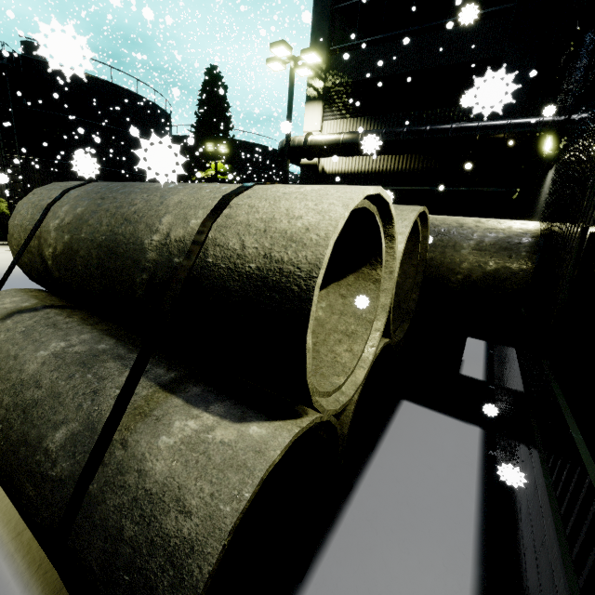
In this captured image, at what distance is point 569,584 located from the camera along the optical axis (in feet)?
5.30

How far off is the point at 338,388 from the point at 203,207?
2.17 m

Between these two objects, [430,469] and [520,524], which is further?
[430,469]

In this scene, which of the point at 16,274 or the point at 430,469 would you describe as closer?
the point at 430,469

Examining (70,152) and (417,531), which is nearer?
(417,531)

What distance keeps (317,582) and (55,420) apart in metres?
2.85

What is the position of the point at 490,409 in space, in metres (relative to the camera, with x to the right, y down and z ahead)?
(2.50, 1.45, 3.85)

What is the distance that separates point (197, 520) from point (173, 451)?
48cm

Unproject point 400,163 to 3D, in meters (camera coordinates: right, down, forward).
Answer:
(4.44, -5.80, 12.85)

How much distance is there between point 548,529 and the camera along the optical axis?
216 cm

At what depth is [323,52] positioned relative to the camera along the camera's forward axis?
1356 cm

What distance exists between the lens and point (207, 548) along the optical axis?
160cm

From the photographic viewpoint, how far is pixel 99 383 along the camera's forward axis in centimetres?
264

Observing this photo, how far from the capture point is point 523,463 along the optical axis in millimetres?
3156

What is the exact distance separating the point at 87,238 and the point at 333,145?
38.7ft

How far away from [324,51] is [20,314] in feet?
51.5

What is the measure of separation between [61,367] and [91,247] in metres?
1.31

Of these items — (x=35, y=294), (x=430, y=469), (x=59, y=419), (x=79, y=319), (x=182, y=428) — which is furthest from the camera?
(x=35, y=294)

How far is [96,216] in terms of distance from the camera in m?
3.42

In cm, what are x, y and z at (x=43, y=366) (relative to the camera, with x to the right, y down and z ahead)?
(-253, 69, 296)

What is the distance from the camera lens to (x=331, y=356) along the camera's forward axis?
11.4 feet

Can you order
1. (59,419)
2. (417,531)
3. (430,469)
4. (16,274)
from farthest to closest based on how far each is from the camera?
(16,274)
(430,469)
(417,531)
(59,419)

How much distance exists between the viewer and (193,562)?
158cm
